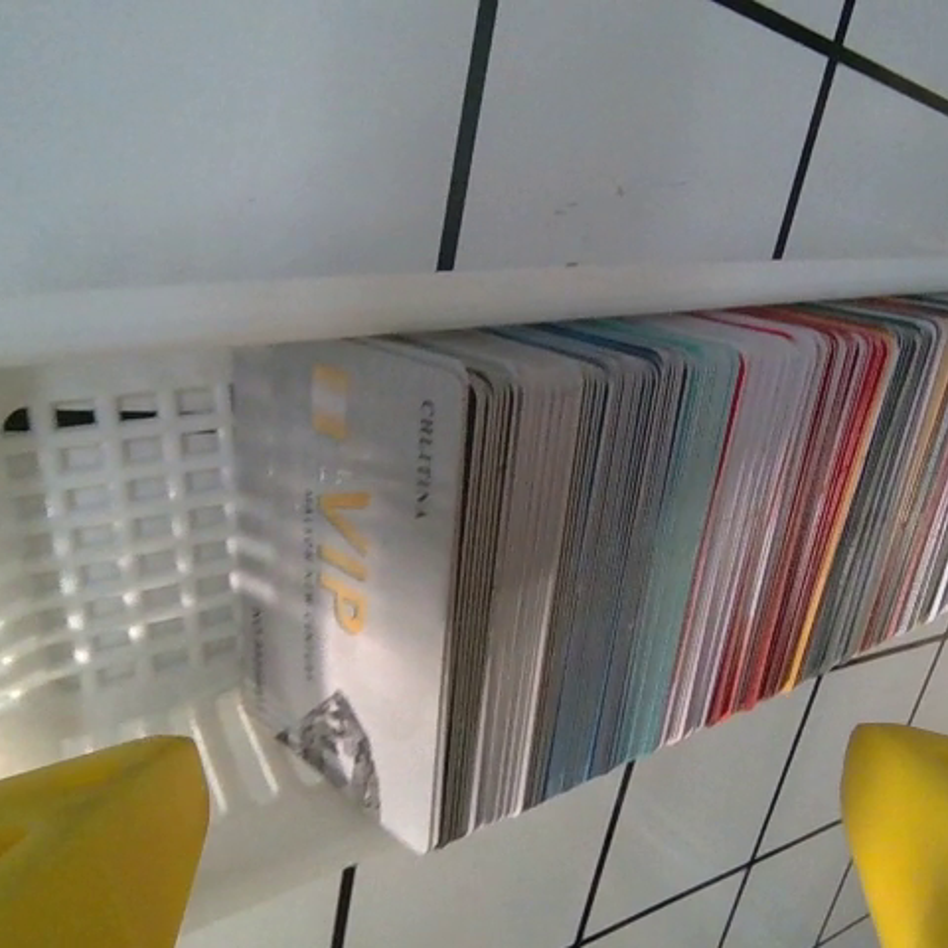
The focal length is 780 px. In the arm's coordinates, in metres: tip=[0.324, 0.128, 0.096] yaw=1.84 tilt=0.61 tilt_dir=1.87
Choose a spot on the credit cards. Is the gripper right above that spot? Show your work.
Credit cards: at (700, 514)
Going straight down, the gripper lands at: (385, 630)
Error right in the picture ≈ 0.057 m
Error up in the picture ≈ 0.006 m
Picture right, in the arm's axes = (cos(yaw), sin(yaw)) = (cos(1.84), sin(1.84)) = (-0.266, 0.964)
Picture up, in the arm's axes = (-sin(yaw), cos(yaw)) = (-0.964, -0.266)
Move = error right × picture right + error up × picture up = 0.057 × (-0.266, 0.964) + 0.006 × (-0.964, -0.266) = (-0.021, 0.053) m
Target = tip + move = (0.324, 0.128) + (-0.021, 0.053) = (0.303, 0.181) m
Length of the move = √((-0.021)² + 0.053²) = 0.057 m
Lined up (within 0.02 m)? 0.057 ≥ 0.02, so no
